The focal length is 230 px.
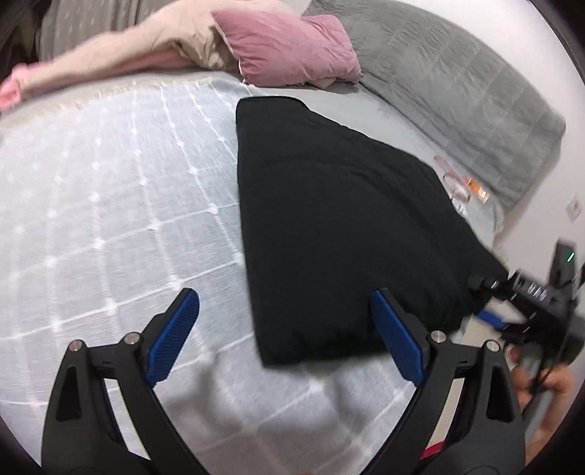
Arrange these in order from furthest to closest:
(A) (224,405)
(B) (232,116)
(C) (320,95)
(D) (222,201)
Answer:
(C) (320,95) → (B) (232,116) → (D) (222,201) → (A) (224,405)

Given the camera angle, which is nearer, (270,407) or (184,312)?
(184,312)

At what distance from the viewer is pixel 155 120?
0.982 feet

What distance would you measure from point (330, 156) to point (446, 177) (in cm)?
68.2

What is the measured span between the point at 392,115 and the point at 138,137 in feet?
3.316

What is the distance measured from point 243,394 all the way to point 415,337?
0.437 feet

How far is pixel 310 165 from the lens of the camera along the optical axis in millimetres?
194

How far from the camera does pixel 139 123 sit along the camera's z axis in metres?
0.284

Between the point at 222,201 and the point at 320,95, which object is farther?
the point at 320,95

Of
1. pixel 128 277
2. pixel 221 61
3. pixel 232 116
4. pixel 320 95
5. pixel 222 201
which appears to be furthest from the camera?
pixel 320 95

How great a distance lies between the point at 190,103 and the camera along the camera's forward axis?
1.181ft

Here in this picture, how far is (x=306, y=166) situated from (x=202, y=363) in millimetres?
186

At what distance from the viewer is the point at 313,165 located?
0.638 ft

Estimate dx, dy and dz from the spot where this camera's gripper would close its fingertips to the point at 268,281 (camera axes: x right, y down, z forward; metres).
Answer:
(-0.011, -0.005, 0.009)

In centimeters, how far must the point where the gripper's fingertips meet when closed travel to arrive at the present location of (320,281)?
2.2

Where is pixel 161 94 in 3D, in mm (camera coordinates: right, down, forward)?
(-272, -310, 363)

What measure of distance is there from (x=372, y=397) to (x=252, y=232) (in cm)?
18.3

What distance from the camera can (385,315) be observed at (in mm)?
92

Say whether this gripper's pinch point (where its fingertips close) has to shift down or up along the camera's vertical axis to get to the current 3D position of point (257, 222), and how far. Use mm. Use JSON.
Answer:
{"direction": "up", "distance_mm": 44}

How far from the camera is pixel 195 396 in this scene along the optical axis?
0.403 ft

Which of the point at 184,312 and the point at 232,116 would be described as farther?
the point at 232,116

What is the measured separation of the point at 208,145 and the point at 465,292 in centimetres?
36.8

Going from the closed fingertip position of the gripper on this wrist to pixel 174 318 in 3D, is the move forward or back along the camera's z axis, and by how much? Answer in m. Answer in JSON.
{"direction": "back", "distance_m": 0.050}

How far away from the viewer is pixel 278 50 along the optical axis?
19.15 inches

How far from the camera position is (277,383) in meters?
0.147

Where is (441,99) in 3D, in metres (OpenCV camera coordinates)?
(0.705, -0.612, 0.685)

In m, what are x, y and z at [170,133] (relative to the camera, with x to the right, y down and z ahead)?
(-0.177, -0.155, 0.286)
